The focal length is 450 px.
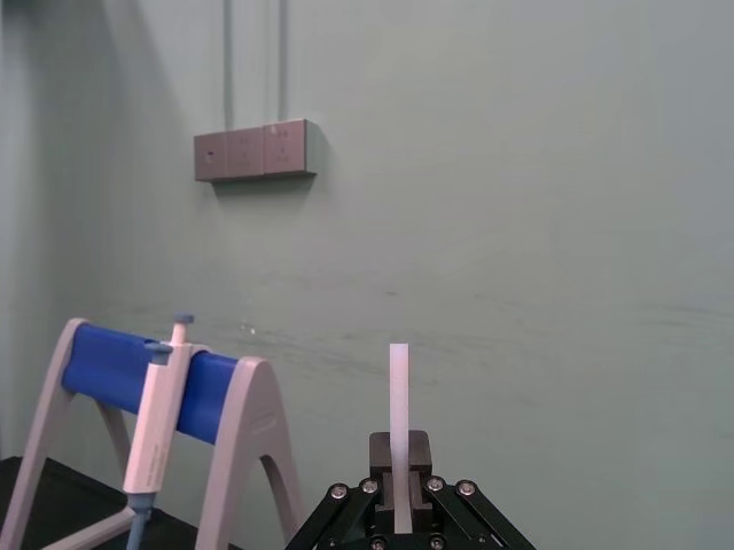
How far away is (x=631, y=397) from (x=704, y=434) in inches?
3.38

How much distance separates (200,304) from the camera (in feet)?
3.047

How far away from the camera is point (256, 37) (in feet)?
2.696

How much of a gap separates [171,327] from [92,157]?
0.473m

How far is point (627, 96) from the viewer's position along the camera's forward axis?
1.840 ft

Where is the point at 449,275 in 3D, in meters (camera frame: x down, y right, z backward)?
(-0.010, 0.117, -0.682)

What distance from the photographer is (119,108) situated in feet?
3.330

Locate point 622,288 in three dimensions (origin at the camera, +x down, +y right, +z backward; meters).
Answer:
(0.008, 0.321, -0.575)

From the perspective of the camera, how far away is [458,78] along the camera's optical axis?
0.658 meters

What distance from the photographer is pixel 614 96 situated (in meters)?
0.567

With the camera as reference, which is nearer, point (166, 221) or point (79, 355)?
point (79, 355)

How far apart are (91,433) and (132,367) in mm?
931

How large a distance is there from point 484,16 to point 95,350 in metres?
0.656

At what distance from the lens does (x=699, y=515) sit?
0.549 meters

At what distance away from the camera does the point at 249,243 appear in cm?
85.9

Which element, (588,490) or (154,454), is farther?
(588,490)

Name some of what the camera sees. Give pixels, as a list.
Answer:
- rod [400, 401]
